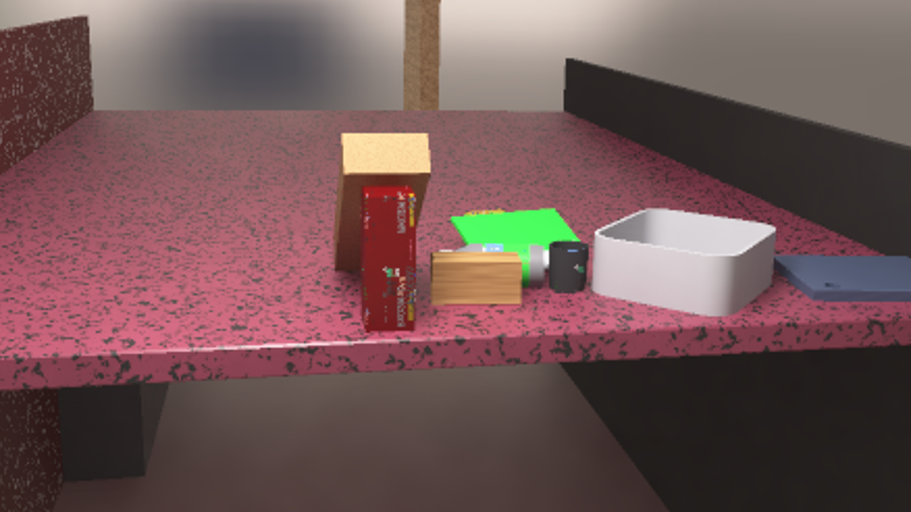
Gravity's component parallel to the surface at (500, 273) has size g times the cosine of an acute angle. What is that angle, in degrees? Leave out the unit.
1
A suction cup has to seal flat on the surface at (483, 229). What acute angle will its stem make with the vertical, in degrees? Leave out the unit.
22
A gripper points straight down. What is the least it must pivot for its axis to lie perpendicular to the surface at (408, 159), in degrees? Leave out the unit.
51
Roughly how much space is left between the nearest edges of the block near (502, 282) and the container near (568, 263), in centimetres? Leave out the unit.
4
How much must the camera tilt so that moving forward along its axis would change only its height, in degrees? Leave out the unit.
75
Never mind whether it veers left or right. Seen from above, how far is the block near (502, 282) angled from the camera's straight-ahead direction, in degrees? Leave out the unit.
86
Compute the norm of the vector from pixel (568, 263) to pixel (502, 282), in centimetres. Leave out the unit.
8
